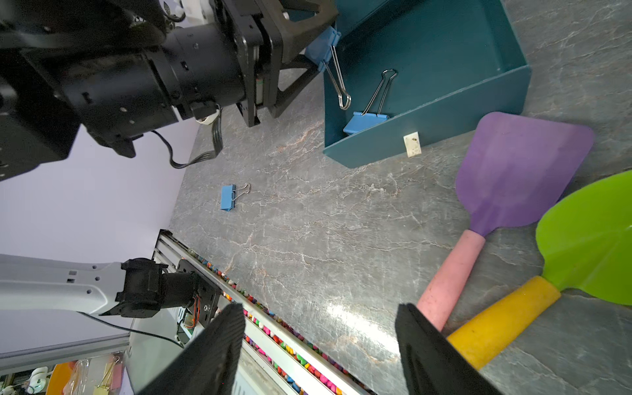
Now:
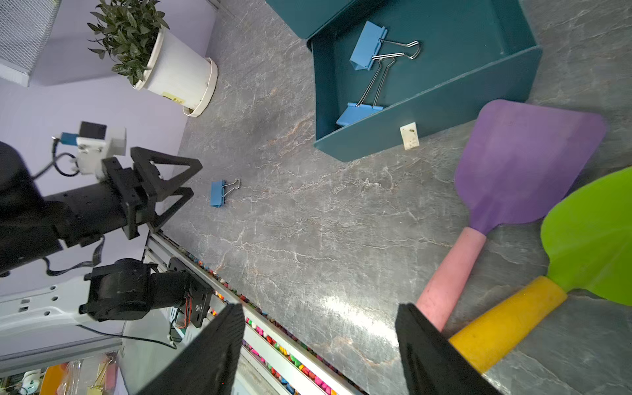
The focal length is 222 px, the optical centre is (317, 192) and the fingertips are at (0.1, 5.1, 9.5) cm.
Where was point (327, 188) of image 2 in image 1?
[334, 193]
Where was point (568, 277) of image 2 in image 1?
[562, 277]
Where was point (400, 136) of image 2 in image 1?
[403, 144]
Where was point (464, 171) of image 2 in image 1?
[464, 177]
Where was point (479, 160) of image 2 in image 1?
[478, 167]
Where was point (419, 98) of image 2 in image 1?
[421, 110]
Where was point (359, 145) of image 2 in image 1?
[366, 152]
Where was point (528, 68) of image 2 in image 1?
[520, 84]
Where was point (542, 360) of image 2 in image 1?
[539, 356]
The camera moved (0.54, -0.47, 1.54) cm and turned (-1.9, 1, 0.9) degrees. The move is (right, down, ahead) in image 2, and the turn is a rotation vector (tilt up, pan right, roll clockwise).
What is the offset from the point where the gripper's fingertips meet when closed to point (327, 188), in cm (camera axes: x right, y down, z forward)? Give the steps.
Same point in image 1: (334, 193)
Lens distortion: small
With the camera's turn undone = (334, 193) rotated by (1.9, -1, -0.9) degrees = (330, 185)
Parallax in x = 330 - 327 = 3 px, too small to triangulate
Depth by eye ≈ 29.7 cm
Right of the camera = (x - centre x) × depth / focal length = (327 - 317) × 29.7 / 222 = 1.3 cm
Down from the camera = (y - centre y) × depth / focal length = (188 - 192) × 29.7 / 222 = -0.5 cm
Offset = (right, down, depth) - fingertips = (1.3, -0.5, 29.7) - (0.1, 5.1, 9.5) = (1.2, -5.6, 20.2) cm
Between the fingers? no
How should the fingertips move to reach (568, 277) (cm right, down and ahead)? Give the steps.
Same point in image 1: (562, 277)
Lens distortion: small
With the camera's turn undone = (562, 277) rotated by (1.9, -1, -0.9) degrees = (552, 263)
Parallax in x = 552 - 568 = -16 px
Pixels from centre = 552 - 317 = 235 px
Depth = (focal length × move right - pixels from centre × move ahead) / parallax = (222 × 0.54 - 235 × 1.54) / (-16) = (119.88 - 361.9) / (-16) = -242.02 / (-16) = 15.1 cm
Right of the camera ≈ 17.2 cm
Down from the camera ≈ 5.5 cm
Offset = (right, down, depth) - fingertips = (17.2, 5.5, 15.1) - (0.1, 5.1, 9.5) = (17.1, 0.4, 5.6) cm
Between the fingers? no
